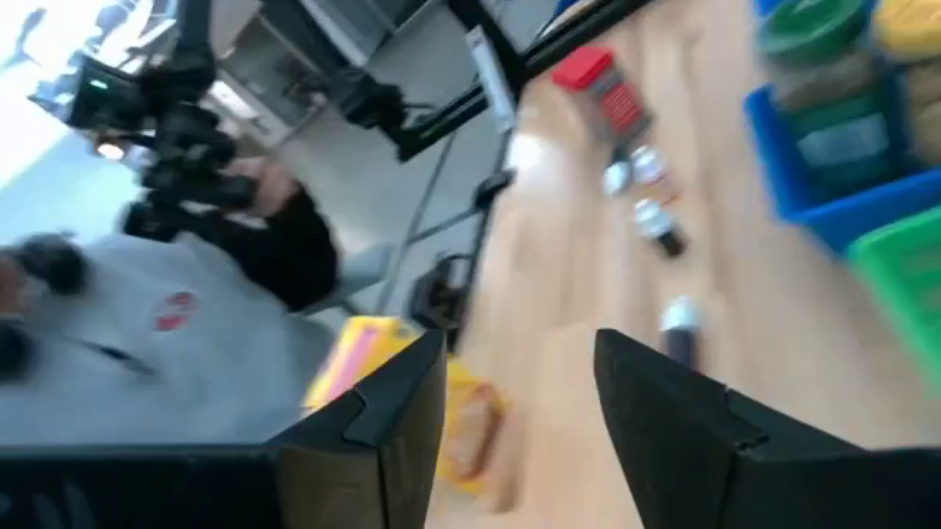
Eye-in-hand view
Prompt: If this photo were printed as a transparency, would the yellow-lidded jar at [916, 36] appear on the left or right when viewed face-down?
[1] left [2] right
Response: 1

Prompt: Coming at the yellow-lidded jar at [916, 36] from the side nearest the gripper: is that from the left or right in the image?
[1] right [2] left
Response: 2

